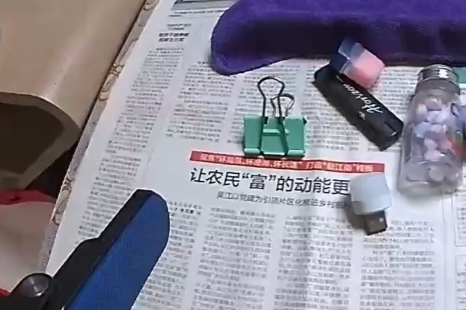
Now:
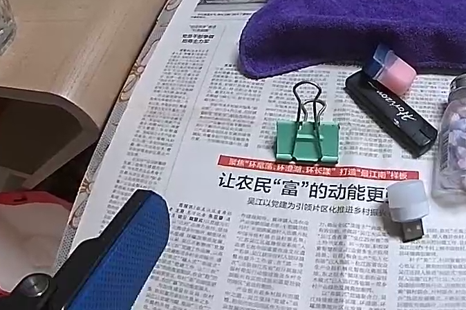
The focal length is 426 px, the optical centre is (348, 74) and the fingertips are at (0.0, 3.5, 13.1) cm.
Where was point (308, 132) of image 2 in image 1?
[274, 126]
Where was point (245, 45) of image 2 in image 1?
[217, 43]
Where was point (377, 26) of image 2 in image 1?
[344, 19]
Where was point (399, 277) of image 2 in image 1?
[362, 269]
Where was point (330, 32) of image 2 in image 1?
[298, 27]
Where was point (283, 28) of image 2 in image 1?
[253, 24]
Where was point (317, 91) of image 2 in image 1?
[281, 86]
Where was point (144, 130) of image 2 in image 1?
[121, 128]
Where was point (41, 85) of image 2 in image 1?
[24, 88]
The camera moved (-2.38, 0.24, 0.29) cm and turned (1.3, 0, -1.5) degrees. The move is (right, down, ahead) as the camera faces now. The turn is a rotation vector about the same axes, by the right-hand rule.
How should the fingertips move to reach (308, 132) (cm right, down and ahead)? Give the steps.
Match in image 1: (274, 126)
Lens distortion: small
Corrected for the turn = (274, 126) rotated by (-1.3, 0, 1.5) degrees = (272, 134)
Disparity in x = 272 - 308 = -36 px
Pixels from centre = 272 - 348 = -76 px
Depth = (focal length * move right - pixels from centre * move ahead) / disparity = (426 * (-2.38) - (-76) * 0.29) / (-36) = (-1013.88 - (-22.04)) / (-36) = -991.84 / (-36) = 27.6 cm
Right of the camera = (x - centre x) * depth / focal length = (308 - 348) * 27.6 / 426 = -2.6 cm
Down from the camera = (y - centre y) * depth / focal length = (132 - 74) * 27.6 / 426 = 3.8 cm
Offset = (right, down, depth) - fingertips = (-2.6, 3.8, 27.6) - (0.0, 3.5, 13.1) = (-2.6, 0.3, 14.5) cm
If I closed now, would that point be between the fingertips? no
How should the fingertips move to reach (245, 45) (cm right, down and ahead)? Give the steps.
Match in image 1: (217, 43)
Lens distortion: too large to triangulate
Estimated depth ≈ 32.6 cm
Right of the camera = (x - centre x) * depth / focal length = (245 - 348) * 32.6 / 426 = -7.9 cm
Down from the camera = (y - centre y) * depth / focal length = (45 - 74) * 32.6 / 426 = -2.2 cm
Offset = (right, down, depth) - fingertips = (-7.9, -2.2, 32.6) - (0.0, 3.5, 13.1) = (-7.9, -5.7, 19.5) cm
If I closed now, would that point be between the fingertips? no
